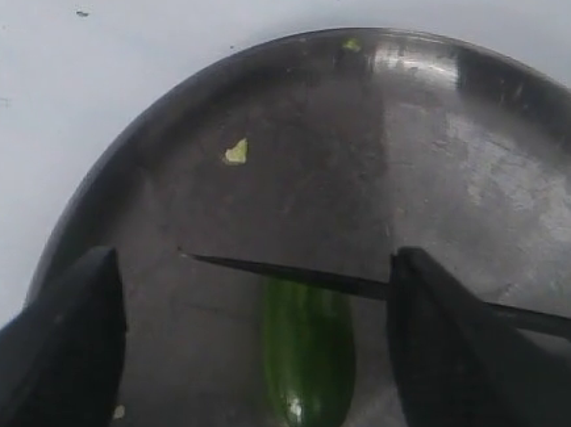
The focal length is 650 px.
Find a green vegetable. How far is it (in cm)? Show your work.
Location: (307, 360)
Opposite edges: (263, 372), (355, 372)
Size in pixels = 355 - 263 = 92 px
True size ~ 2.9 cm
Distance = focal length * true size / size in pixels = 650 * 2.9 / 92 = 20.5 cm
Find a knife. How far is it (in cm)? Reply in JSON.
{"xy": [357, 287], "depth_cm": 23.7}
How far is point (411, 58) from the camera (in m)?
0.272
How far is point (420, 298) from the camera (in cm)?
10.0
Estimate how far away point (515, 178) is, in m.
0.265
